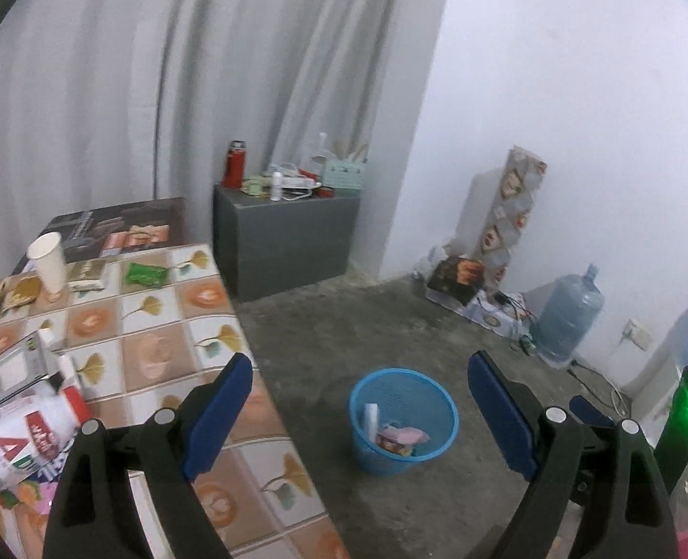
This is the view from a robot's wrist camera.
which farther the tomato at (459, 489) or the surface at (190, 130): not in the image
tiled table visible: yes
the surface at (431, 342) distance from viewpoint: 114.1 cm
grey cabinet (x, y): (287, 241)
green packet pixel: (144, 274)
